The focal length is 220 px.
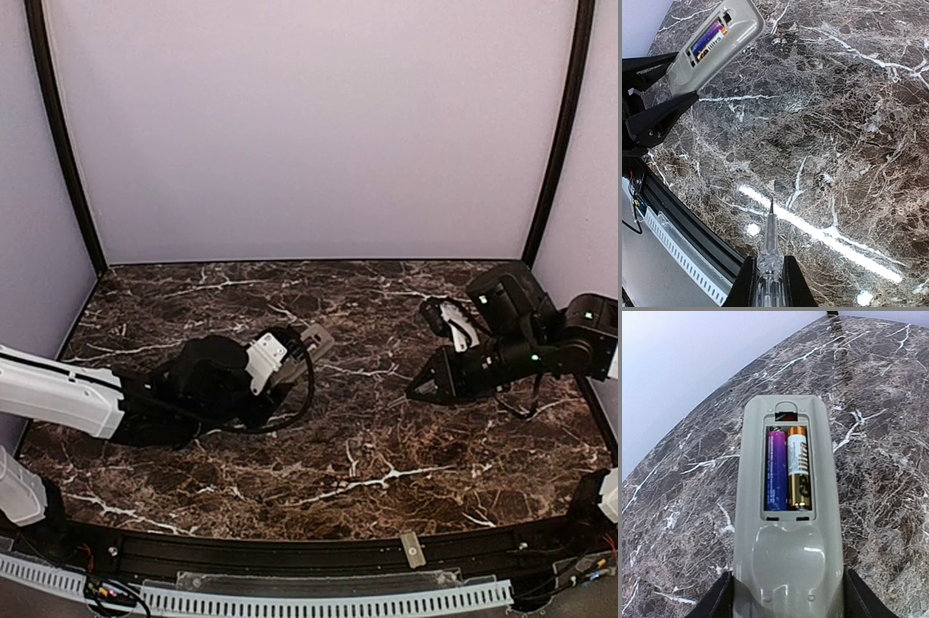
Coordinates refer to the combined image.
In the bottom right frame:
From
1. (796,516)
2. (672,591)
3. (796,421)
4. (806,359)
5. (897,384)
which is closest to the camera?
(796,516)

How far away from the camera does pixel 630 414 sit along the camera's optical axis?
43.8cm

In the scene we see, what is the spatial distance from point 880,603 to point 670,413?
0.566 metres

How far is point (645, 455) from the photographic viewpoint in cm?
50.2

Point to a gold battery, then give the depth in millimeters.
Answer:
(798,471), 102 millimeters

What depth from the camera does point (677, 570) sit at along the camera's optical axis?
0.871 feet

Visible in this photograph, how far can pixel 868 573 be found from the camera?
7.32 inches

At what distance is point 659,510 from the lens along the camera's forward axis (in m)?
0.349

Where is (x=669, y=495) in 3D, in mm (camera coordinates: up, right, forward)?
(-55, -190, 360)

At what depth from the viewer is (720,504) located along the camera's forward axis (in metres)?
0.304

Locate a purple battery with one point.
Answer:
(775, 471)

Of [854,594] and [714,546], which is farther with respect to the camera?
[714,546]

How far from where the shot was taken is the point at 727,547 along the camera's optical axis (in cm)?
26.1

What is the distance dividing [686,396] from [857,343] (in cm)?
43.7

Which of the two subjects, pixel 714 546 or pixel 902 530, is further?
pixel 714 546

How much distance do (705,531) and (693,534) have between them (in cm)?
2.4

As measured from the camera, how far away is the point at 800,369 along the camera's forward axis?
1.431ft

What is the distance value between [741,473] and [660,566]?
0.281 metres

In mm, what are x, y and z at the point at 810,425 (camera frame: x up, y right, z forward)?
(21, 19, 115)
